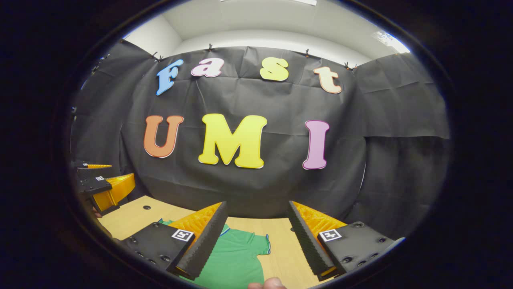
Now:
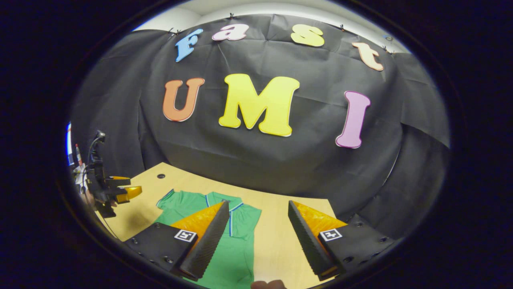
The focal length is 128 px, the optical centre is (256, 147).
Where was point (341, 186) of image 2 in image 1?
[317, 203]
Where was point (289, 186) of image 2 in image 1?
[268, 210]
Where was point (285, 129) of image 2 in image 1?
[258, 162]
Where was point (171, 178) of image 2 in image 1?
[157, 209]
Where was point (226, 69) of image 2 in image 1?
[203, 108]
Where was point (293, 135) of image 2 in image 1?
[265, 166]
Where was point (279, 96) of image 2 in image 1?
[250, 134]
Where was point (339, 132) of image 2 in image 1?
[304, 157]
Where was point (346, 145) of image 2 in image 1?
[313, 167]
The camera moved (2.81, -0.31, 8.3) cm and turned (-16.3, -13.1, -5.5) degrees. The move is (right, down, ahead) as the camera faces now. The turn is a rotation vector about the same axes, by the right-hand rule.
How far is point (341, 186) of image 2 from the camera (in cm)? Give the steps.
Match in image 1: (317, 203)
Lens distortion: too large to triangulate
Depth by eye ≈ 56.6 cm
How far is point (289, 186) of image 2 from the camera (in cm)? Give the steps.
Match in image 1: (268, 210)
Lens distortion: too large to triangulate
Depth by eye ≈ 63.9 cm
